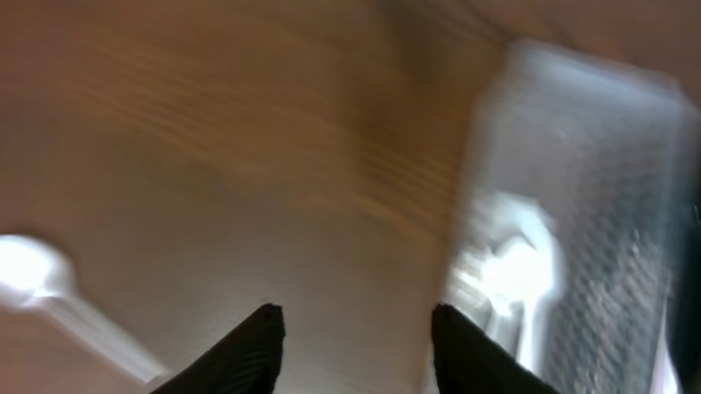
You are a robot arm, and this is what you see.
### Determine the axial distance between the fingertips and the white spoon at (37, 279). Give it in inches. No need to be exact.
6 inches

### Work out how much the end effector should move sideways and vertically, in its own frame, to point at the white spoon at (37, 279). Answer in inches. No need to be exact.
left 10 inches, down 4 inches

